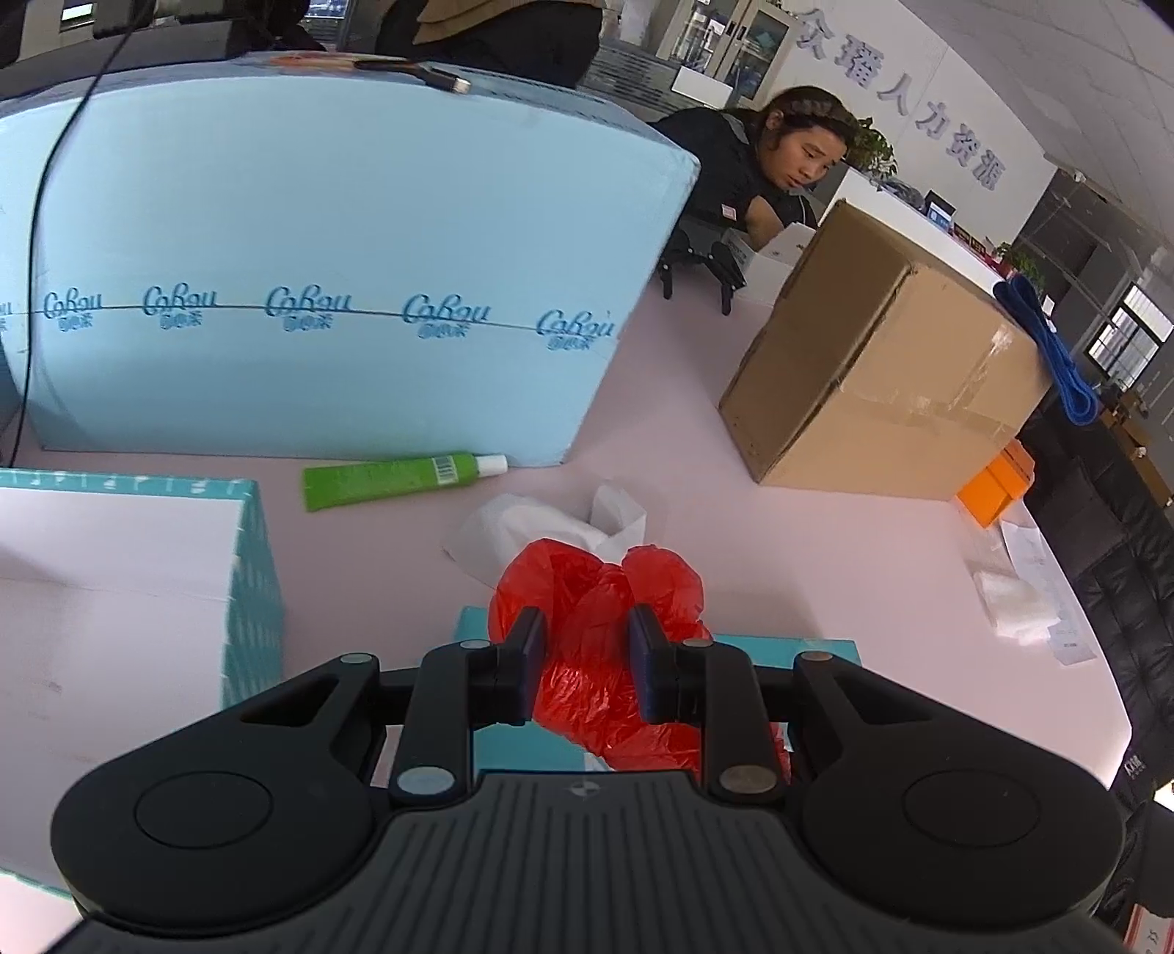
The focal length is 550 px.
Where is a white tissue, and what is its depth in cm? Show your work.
Position in the image: (511, 521)
Edge pixels: (445, 550), (645, 513)
Size in the image = √((645 − 445)² + (550 − 513)²) = 203 px
Real size ≈ 14.8 cm
Distance = focal length × real size / size in the image = 550 × 14.8 / 203 = 40.1 cm
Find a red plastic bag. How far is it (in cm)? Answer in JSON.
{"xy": [585, 594], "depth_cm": 16.9}
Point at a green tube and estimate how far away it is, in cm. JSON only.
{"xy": [385, 478], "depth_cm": 37.7}
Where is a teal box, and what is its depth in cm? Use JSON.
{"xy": [140, 594], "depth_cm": 22.6}
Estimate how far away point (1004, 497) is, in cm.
65.8
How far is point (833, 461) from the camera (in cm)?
53.0
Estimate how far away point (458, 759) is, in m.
0.07
